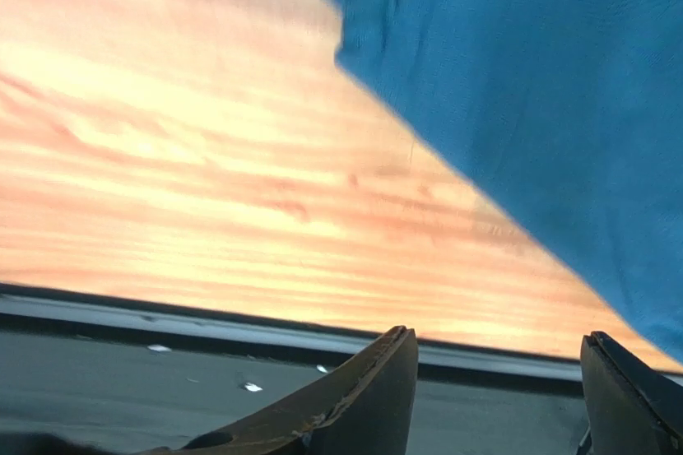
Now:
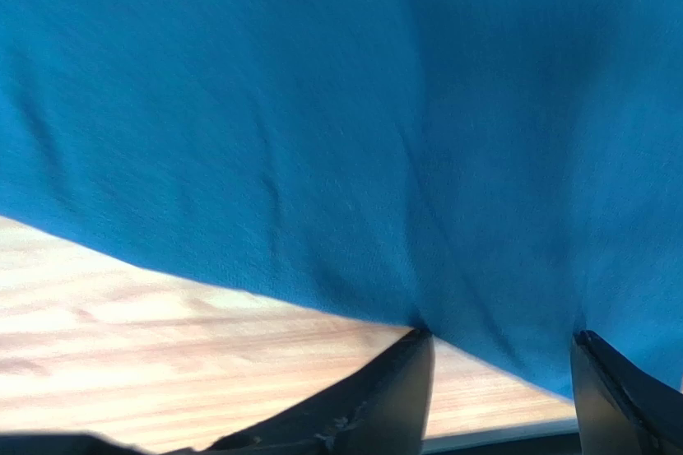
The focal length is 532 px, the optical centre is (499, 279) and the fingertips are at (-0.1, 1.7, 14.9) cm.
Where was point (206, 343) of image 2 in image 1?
[413, 223]
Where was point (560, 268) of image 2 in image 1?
[670, 224]
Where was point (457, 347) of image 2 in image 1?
[578, 273]
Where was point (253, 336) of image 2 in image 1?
[445, 226]
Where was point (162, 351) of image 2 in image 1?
[384, 222]
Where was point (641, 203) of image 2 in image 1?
out of view
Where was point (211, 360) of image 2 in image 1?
[410, 238]
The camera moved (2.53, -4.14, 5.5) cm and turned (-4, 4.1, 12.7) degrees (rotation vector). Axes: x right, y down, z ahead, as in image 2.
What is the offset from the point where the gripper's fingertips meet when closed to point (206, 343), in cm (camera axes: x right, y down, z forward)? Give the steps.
Same point in image 1: (413, 223)
Lens distortion: small
Corrected for the turn = (413, 223) rotated by (4, -4.1, -12.7) degrees = (358, 209)
Shift in x = 358 − 206 = 152 px
Pixels from centre = 358 − 499 = -141 px
Depth = (focal length × move right − pixels from centre × move ahead) ÷ shift = (532 × 2.53 − (-141) × 5.5) ÷ 152 = (1345.96 − (-775.5)) ÷ 152 = 2121.46 ÷ 152 = 14.0 cm
Right of the camera = (x − centre x) × depth ÷ focal length = (206 − 499) × 14.0 ÷ 532 = -7.7 cm
Down from the camera = (y − centre y) × depth ÷ focal length = (343 − 279) × 14.0 ÷ 532 = 1.7 cm
Offset = (right, down, depth) − fingertips = (-7.7, 1.7, 14.0) − (-0.1, 1.7, 14.9) = (-7.6, 0.0, -0.9) cm
Would closing now pinch that exact spot? no
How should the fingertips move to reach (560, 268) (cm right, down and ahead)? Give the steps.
Same point in image 1: (670, 224)
Lens distortion: small
Corrected for the turn = (670, 224) rotated by (4, -4.1, -12.7) degrees = (611, 156)
Shift in y = 156 − 268 = -112 px
Pixels from centre = 156 − 279 = -123 px
Depth = (focal length × move down − pixels from centre × move ahead) ÷ shift = (532 × (-4.14) − (-123) × 5.5) ÷ (-112) = (-2202.48 − (-676.5)) ÷ (-112) = -1525.98 ÷ (-112) = 13.6 cm
Right of the camera = (x − centre x) × depth ÷ focal length = (560 − 499) × 13.6 ÷ 532 = 1.6 cm
Down from the camera = (y − centre y) × depth ÷ focal length = (268 − 279) × 13.6 ÷ 532 = -0.3 cm
Offset = (right, down, depth) − fingertips = (1.6, -0.3, 13.6) − (-0.1, 1.7, 14.9) = (1.7, -2.0, -1.3) cm
Would closing now pinch that exact spot? no
